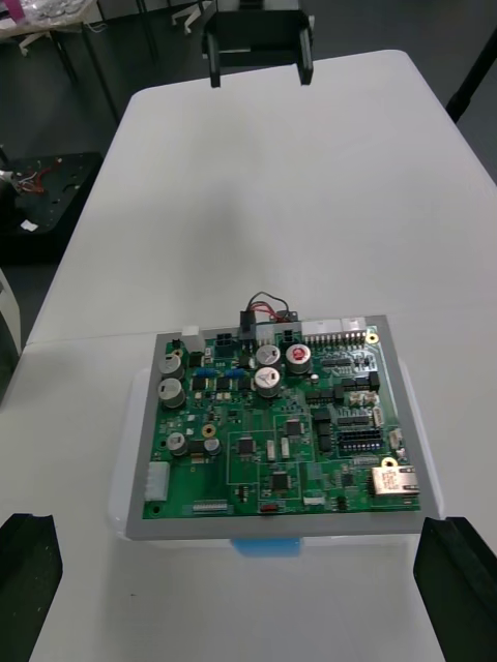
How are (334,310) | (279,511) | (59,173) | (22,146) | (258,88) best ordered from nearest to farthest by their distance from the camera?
(279,511), (334,310), (258,88), (59,173), (22,146)

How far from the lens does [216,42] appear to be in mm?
450

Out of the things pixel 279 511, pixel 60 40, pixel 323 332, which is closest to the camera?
pixel 279 511

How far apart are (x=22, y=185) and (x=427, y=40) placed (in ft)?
9.865

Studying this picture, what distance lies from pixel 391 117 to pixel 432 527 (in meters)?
0.919

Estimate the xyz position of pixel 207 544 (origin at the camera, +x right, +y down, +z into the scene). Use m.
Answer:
(-0.033, 0.199, 0.378)

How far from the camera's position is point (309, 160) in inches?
30.14

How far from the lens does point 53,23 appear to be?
6.360ft

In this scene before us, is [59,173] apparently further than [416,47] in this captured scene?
No

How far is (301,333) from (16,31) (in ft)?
8.184

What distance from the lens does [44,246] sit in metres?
1.856

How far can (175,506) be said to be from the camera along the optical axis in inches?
10.27

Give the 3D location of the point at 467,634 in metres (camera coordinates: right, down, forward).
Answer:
(0.044, 0.059, 0.079)

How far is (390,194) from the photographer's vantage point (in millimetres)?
664

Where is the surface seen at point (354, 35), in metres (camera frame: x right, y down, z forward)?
(0.908, -2.414, 3.269)

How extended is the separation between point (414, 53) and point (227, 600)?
360.1 cm

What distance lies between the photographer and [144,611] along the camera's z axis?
351 millimetres

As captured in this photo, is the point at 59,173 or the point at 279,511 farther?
the point at 59,173

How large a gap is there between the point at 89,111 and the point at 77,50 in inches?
61.79

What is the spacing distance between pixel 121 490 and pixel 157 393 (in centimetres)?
7.7

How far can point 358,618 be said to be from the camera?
0.327 m

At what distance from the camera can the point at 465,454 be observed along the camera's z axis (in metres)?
0.384
